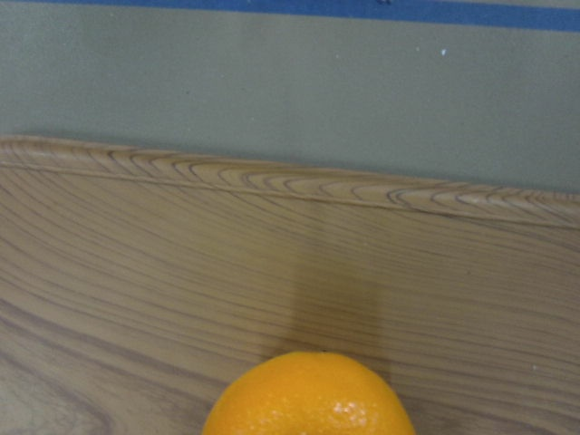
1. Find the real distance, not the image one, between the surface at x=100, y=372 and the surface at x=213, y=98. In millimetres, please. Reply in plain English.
Straight line: 124 millimetres.
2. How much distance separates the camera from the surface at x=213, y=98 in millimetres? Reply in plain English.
Maybe 185 millimetres.
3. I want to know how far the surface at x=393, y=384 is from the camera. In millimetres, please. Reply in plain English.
Maybe 169 millimetres.
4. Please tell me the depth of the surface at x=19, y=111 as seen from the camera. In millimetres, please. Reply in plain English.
Looks like 186 millimetres.
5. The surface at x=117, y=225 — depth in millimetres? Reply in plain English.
Approximately 170 millimetres.
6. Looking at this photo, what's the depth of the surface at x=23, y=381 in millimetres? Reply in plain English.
Its depth is about 171 millimetres.
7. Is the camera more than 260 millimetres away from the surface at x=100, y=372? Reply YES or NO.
NO
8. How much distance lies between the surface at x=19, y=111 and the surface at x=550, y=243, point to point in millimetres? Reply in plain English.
About 233 millimetres.
